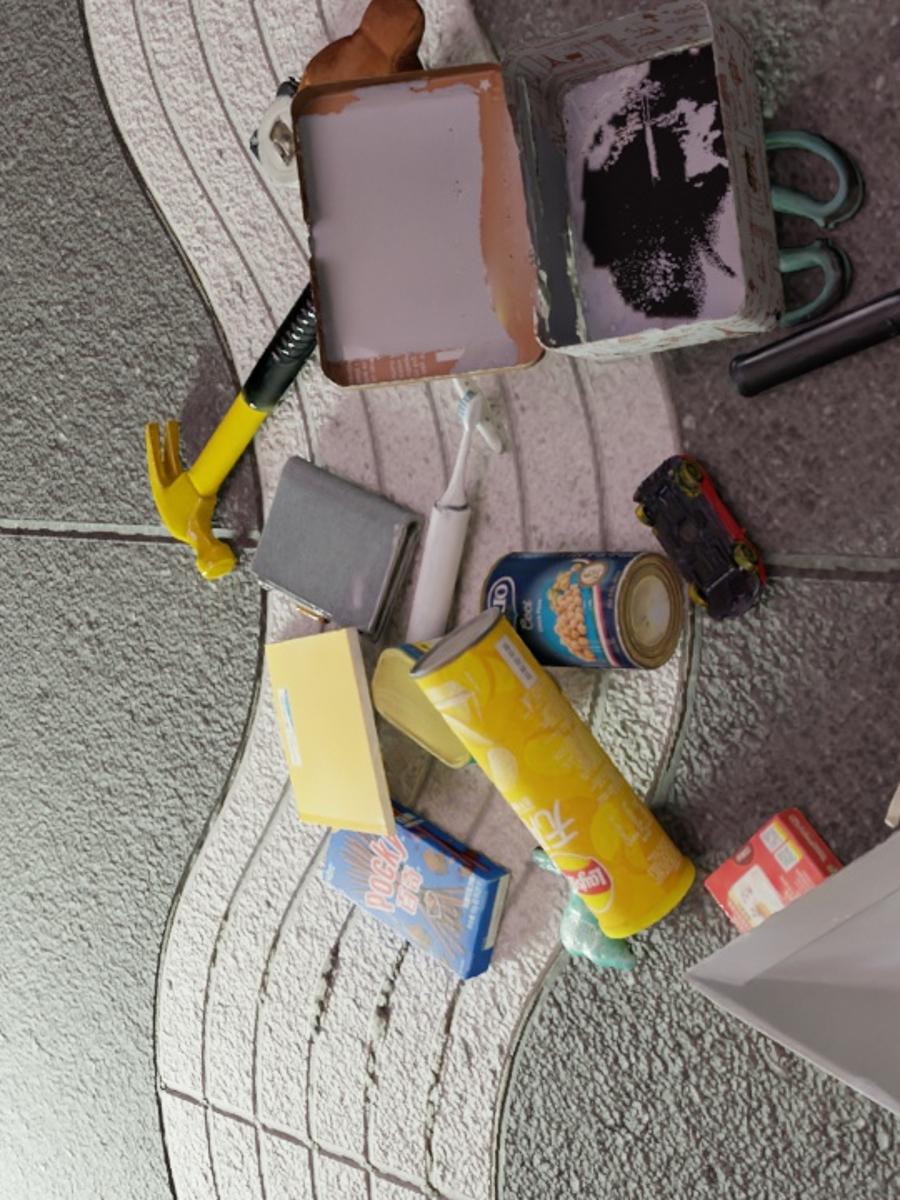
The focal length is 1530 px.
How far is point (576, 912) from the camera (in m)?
1.015
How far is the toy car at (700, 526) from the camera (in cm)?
93.1
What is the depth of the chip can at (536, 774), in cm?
95.2
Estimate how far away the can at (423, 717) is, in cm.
103.4
